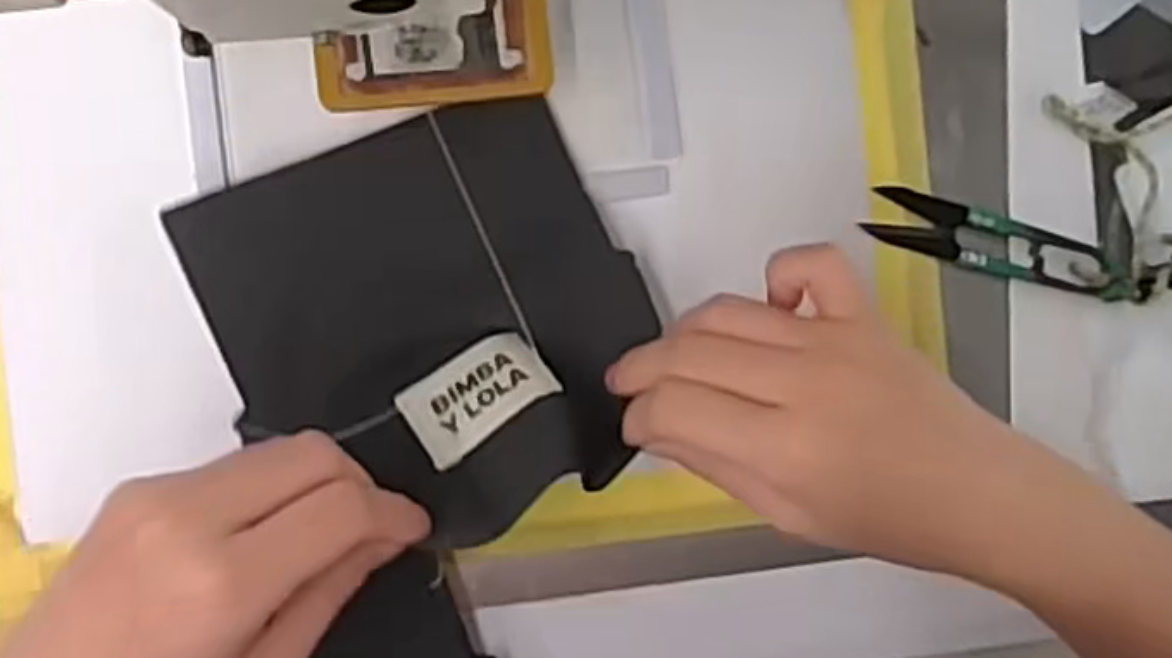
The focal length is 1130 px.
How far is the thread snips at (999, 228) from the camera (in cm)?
43.2
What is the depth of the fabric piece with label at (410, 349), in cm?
37.9
